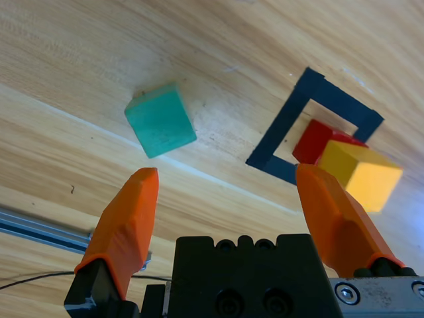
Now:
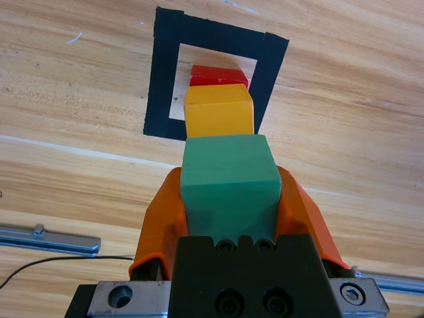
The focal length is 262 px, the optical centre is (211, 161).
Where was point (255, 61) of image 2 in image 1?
[356, 128]
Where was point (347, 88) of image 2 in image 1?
[406, 164]
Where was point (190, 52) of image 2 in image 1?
[314, 107]
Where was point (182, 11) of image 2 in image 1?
[323, 76]
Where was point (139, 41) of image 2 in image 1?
[281, 87]
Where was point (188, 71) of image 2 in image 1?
[306, 121]
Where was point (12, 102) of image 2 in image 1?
hidden
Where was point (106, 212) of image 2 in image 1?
[172, 228]
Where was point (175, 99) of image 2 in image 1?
[285, 140]
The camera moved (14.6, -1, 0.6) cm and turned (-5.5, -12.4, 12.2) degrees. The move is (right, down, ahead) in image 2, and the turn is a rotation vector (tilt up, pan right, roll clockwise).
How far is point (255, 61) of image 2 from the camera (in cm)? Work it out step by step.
Same point in image 1: (356, 128)
Lens distortion: small
Without the rotation = (356, 128) rotated by (5.5, 12.4, -12.2) degrees = (430, 52)
Parallax in x = 430 - 255 = 175 px
Pixels from centre = 430 - 211 = 219 px
Depth = (focal length × move right - pixels from centre × move ahead) / parallax = (262 × 14.6 - 219 × 0.6) / 175 = (3825.2 - 131.4) / 175 = 3693.8 / 175 = 21.1 cm
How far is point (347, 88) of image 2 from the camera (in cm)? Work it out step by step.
Same point in image 1: (406, 164)
Lens distortion: small
Without the rotation = (406, 164) rotated by (5.5, 12.4, -12.2) degrees = (508, 78)
Parallax in x = 508 - 347 = 161 px
Pixels from centre = 508 - 211 = 297 px
Depth = (focal length × move right - pixels from centre × move ahead) / parallax = (262 × 14.6 - 297 × 0.6) / 161 = (3825.2 - 178.2) / 161 = 3647 / 161 = 22.7 cm
